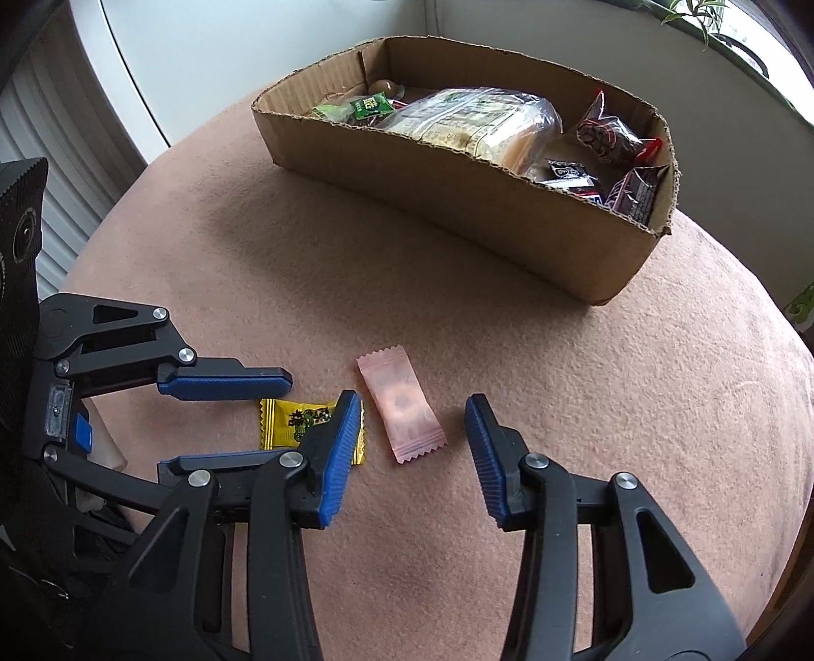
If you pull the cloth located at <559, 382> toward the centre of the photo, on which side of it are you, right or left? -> left
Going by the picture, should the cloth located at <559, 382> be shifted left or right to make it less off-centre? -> left
